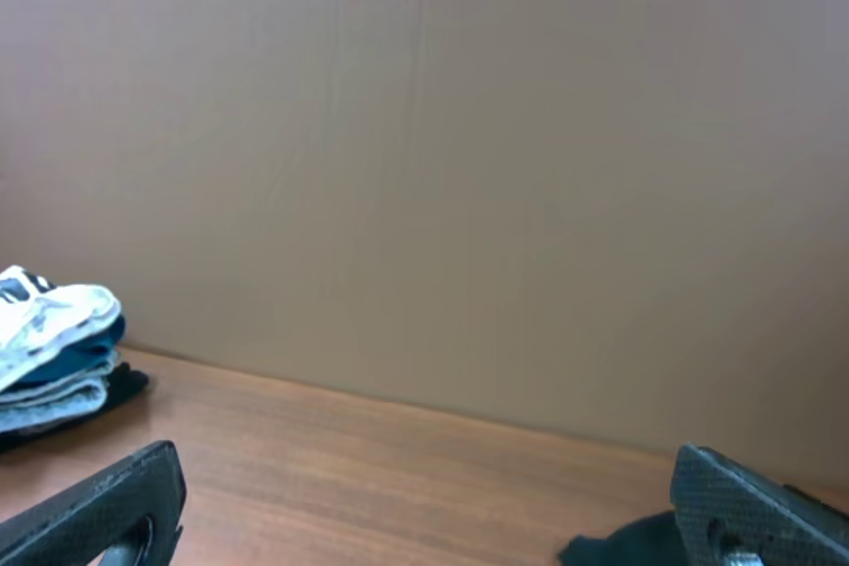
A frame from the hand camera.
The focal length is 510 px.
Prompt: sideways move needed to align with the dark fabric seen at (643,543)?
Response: 6.9in to the right, approximately.

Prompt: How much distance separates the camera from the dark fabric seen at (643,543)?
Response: Approximately 17.1in.

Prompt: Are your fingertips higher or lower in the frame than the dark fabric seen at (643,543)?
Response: The fingertips are higher in the frame.

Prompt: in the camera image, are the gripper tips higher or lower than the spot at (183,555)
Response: The gripper tips are higher in the camera image.

